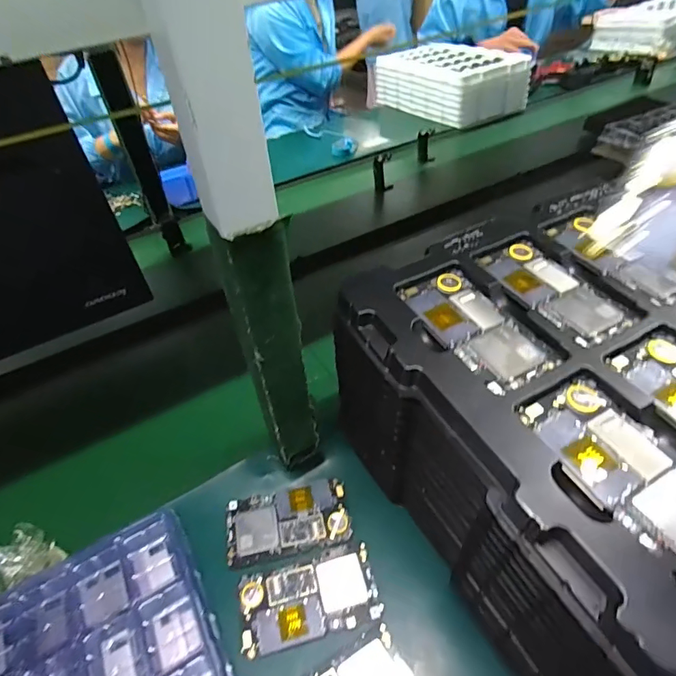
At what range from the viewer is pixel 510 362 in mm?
321

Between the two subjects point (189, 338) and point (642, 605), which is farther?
point (189, 338)

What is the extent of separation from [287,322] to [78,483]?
465 mm

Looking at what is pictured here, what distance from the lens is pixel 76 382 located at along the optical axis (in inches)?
26.09

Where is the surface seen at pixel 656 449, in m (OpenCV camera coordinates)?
(0.196, 0.068, 0.273)

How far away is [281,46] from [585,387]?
60.99 inches

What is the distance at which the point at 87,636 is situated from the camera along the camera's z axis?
375mm

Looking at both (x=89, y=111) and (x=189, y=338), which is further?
(x=89, y=111)

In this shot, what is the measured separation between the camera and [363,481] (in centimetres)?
47.4

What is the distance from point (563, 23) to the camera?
173.1cm

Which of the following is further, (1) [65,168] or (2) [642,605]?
(1) [65,168]

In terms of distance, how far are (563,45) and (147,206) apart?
1.83 m

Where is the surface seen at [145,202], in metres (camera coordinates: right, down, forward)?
(-0.410, -0.289, 0.922)

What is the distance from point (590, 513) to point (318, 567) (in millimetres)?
263

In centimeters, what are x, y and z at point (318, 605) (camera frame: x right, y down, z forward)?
(-1.7, 24.1, 39.4)

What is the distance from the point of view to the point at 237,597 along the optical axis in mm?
403

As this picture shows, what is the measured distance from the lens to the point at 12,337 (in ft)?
2.50

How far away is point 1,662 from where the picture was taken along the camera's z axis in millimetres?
364

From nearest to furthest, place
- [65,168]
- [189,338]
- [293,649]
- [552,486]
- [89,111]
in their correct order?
[552,486] → [293,649] → [65,168] → [189,338] → [89,111]

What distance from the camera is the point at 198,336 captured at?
0.77 meters

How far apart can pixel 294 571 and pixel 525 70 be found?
1329mm

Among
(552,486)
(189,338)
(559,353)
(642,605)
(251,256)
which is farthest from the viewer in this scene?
(189,338)

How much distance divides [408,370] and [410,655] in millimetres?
247
